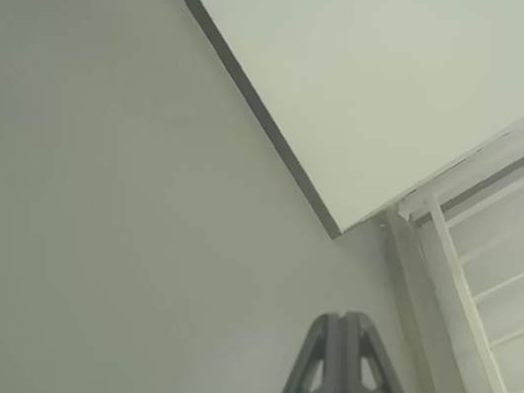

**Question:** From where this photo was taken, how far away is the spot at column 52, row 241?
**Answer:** 30.6 inches

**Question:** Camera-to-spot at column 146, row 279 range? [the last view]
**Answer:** 33.5 inches

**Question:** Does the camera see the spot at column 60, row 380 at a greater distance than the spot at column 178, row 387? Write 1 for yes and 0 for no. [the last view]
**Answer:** 0

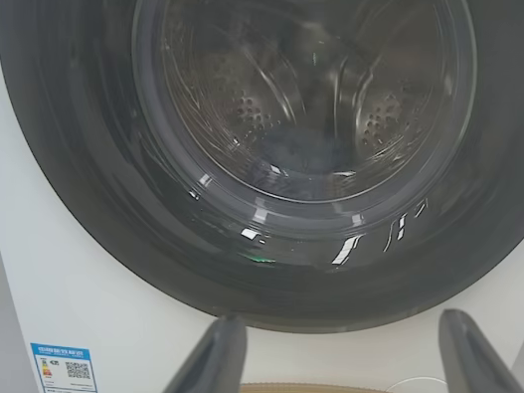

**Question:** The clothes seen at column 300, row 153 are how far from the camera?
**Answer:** 19.0 inches

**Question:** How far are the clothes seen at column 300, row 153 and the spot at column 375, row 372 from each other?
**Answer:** 10.8 inches

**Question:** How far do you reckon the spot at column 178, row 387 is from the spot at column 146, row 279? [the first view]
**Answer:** 7.4 inches

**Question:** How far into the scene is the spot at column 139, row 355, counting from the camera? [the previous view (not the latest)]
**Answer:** 29.5 inches

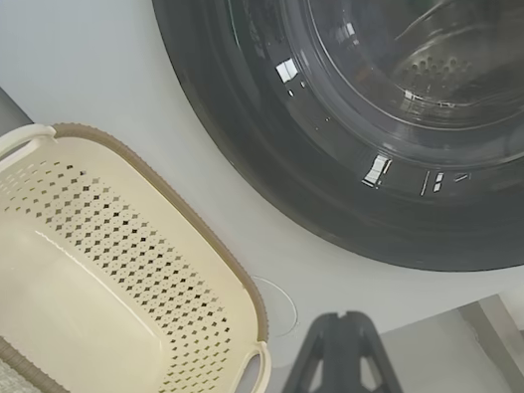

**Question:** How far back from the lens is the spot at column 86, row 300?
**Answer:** 21.4 inches

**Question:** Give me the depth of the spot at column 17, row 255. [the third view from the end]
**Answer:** 28.4 inches

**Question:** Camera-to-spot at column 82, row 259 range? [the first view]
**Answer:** 31.1 inches

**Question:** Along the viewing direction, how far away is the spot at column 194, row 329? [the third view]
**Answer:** 22.3 inches

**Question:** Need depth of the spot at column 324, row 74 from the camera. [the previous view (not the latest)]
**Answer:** 17.6 inches

